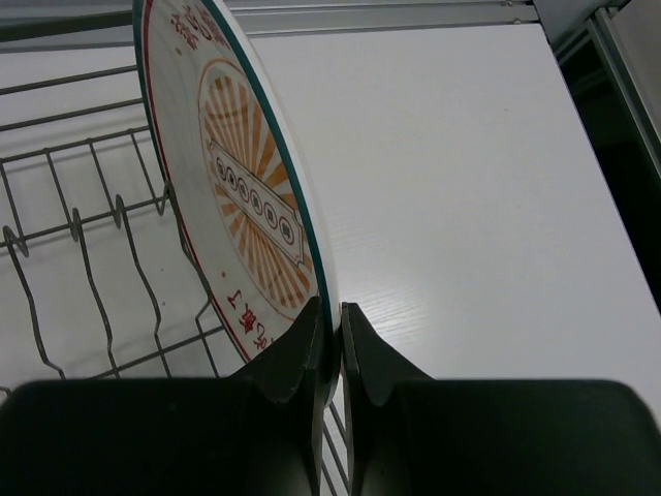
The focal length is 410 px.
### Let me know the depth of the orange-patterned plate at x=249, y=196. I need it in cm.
17.2 cm

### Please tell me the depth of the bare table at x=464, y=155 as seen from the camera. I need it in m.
0.416 m

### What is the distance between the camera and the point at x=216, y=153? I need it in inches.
7.2 in

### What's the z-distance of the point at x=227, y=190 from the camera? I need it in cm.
18.7 cm

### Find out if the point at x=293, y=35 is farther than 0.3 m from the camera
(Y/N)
Y

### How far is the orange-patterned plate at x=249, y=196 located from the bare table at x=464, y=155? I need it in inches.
12.0 in

